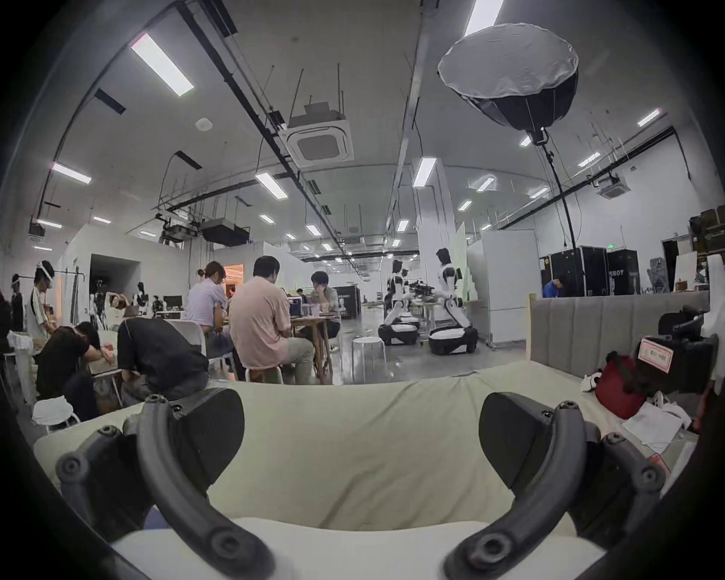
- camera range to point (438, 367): 2.40 meters
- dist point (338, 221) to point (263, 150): 4.38 meters
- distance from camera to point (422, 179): 4.18 meters
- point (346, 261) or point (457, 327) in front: Point (457, 327)
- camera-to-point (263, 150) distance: 4.35 meters
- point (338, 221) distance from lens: 8.37 meters
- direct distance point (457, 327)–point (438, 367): 0.85 meters
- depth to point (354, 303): 7.62 meters
